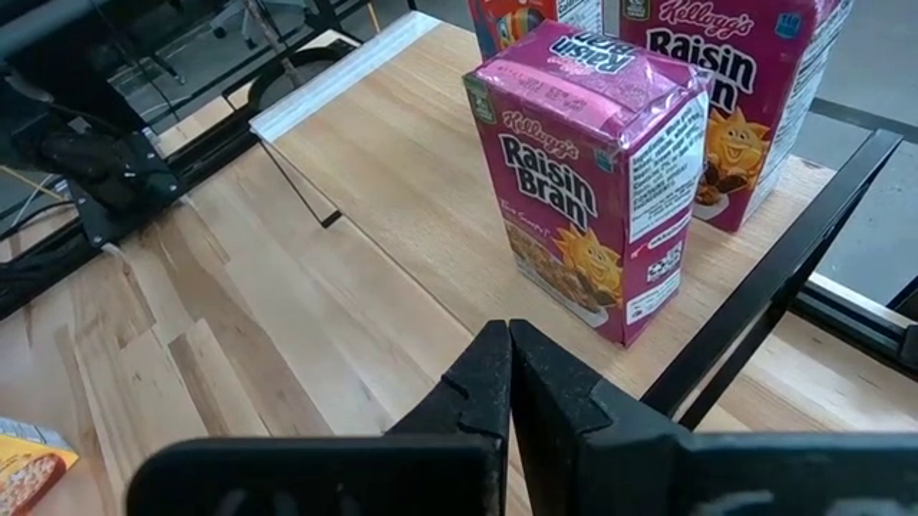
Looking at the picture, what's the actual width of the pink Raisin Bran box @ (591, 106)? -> around 0.080 m
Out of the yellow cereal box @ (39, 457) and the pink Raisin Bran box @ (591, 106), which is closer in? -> the pink Raisin Bran box
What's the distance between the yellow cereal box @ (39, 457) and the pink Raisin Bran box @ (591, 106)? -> around 0.532 m
